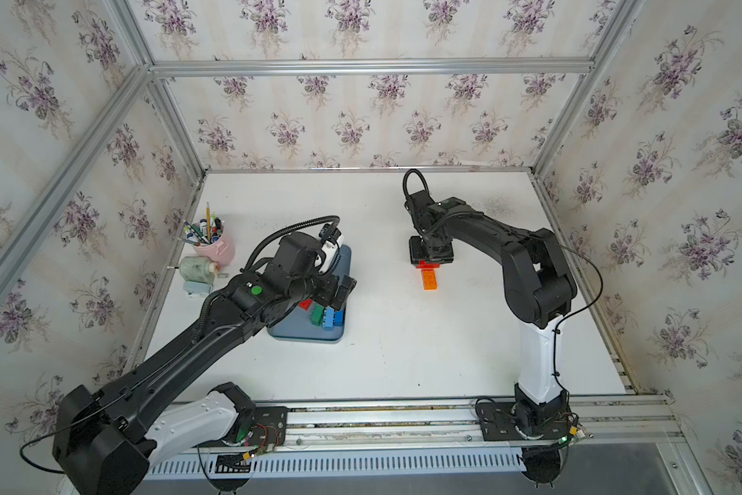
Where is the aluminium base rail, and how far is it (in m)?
(411, 439), 0.738 m
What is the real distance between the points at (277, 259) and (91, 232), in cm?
50.4
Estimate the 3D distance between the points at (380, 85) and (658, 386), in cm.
101.3
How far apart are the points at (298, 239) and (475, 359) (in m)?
0.549
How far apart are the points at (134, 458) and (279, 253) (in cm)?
29.8
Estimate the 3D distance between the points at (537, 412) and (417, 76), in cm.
85.8
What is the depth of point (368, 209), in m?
1.135
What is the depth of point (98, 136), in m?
0.750
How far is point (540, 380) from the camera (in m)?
0.619
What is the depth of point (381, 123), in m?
1.153
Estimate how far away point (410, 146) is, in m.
1.229
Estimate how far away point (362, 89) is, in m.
1.072
